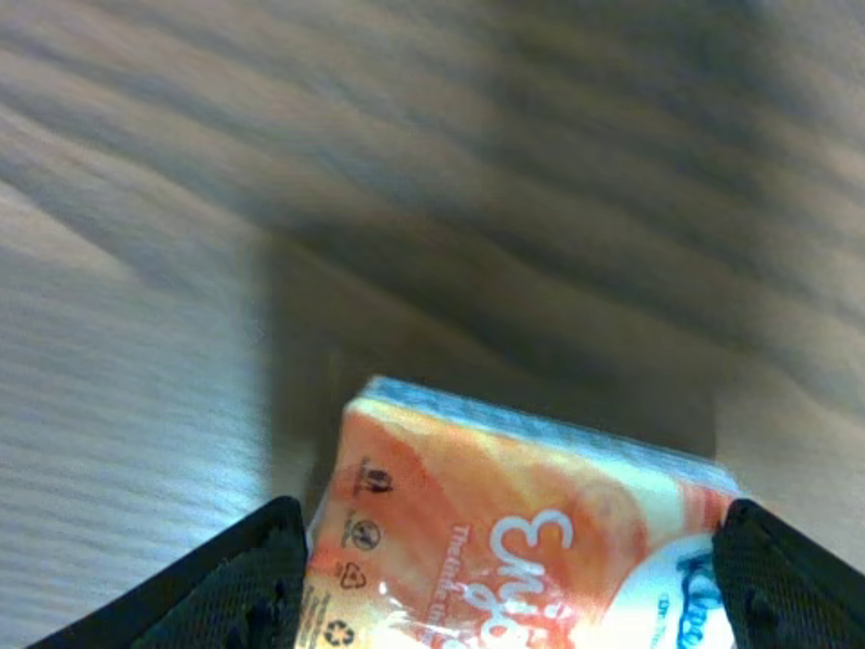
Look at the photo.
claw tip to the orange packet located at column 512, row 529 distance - 2 mm
